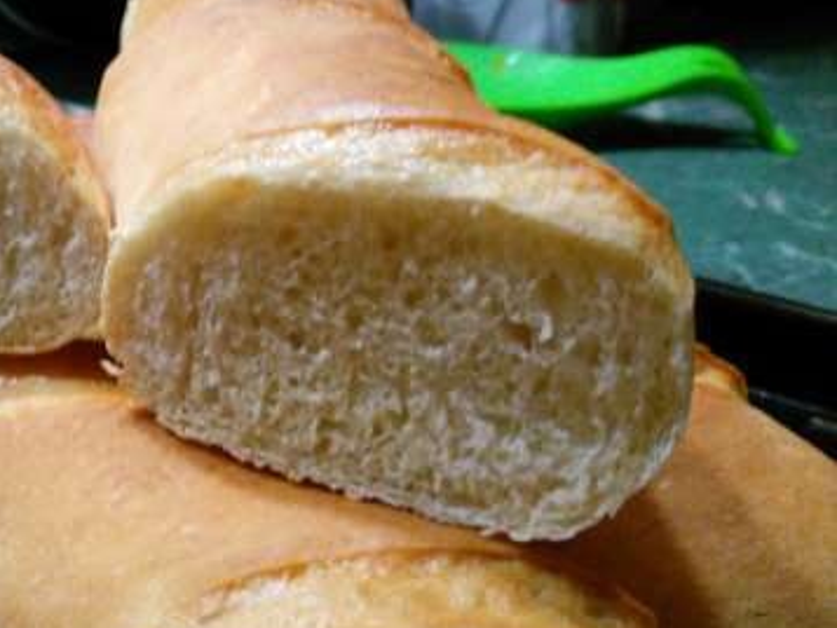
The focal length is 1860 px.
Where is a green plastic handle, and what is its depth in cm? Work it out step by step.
Position in the image: (613, 85)
Opposite edges: (448, 48), (763, 99)
Size in the image = sqrt((763 - 448)^2 + (99 - 48)^2) = 319 px
Actual size: about 9.3 cm
Depth = focal length * actual size / size in the image = 1860 * 9.3 / 319 = 54.2 cm
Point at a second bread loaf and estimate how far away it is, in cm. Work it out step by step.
Position in the image: (373, 251)
Opposite edges: (130, 17), (631, 490)
Size in the image = sqrt((631 - 130)^2 + (490 - 17)^2) = 689 px
Actual size: about 10.1 cm
Depth = focal length * actual size / size in the image = 1860 * 10.1 / 689 = 27.3 cm
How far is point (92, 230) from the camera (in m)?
0.298
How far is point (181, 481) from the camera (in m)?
0.286
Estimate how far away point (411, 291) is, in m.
0.268
